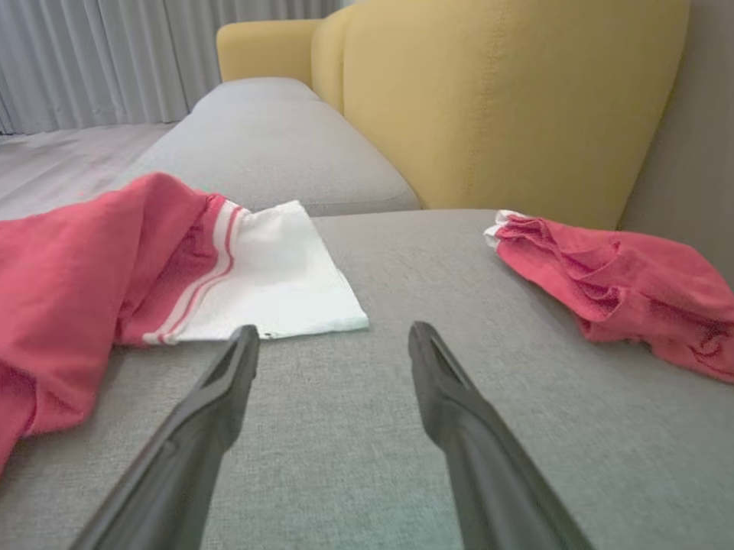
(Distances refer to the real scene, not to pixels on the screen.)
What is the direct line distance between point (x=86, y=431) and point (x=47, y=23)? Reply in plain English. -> The segment joining point (x=86, y=431) and point (x=47, y=23) has a length of 4.065 meters.
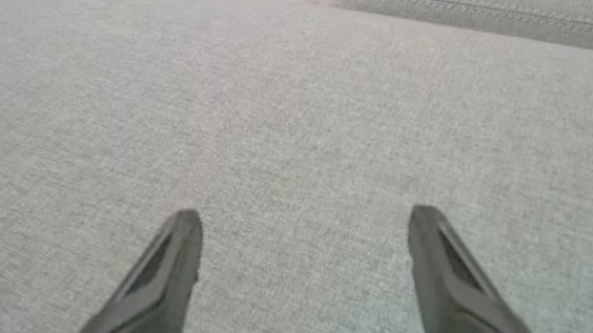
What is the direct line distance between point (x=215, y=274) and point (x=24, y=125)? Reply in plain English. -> The segment joining point (x=215, y=274) and point (x=24, y=125) has a length of 0.119 meters.
